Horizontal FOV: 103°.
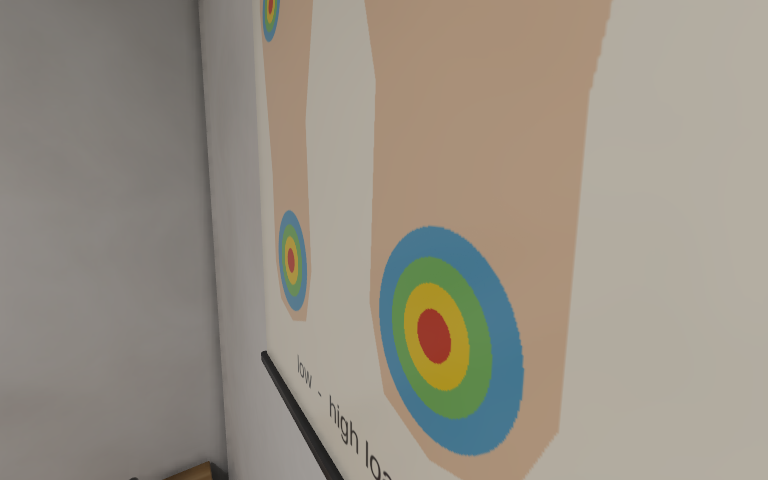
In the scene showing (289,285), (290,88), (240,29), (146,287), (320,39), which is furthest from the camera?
(146,287)

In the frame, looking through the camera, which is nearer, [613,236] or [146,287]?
[613,236]

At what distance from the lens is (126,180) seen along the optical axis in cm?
79.3

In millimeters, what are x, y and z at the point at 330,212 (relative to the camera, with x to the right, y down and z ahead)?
(-36, -19, 211)

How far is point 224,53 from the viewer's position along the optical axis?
0.543 m

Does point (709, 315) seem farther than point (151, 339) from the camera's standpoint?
No

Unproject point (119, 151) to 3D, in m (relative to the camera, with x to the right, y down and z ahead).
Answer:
(-0.668, -0.223, 0.779)

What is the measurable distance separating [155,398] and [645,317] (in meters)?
1.165

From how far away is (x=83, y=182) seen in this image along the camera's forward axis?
2.457ft

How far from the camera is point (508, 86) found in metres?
0.096

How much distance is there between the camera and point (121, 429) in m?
0.846

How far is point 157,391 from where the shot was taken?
34.77 inches

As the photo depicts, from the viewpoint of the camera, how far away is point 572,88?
0.081m

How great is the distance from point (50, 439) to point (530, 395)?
119.0 cm

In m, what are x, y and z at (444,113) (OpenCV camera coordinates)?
(0.023, -0.049, 0.119)

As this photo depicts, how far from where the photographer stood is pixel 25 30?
67.1 centimetres

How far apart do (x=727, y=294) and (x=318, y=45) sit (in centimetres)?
23.4

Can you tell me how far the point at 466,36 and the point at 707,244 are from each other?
0.092 metres

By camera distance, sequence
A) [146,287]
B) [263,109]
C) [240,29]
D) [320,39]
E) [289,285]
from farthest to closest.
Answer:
[146,287], [240,29], [263,109], [289,285], [320,39]

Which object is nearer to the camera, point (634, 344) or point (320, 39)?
point (634, 344)

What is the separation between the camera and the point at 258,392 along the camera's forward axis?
0.491m

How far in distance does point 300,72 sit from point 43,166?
858 mm

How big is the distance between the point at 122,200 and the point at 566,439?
3.356ft
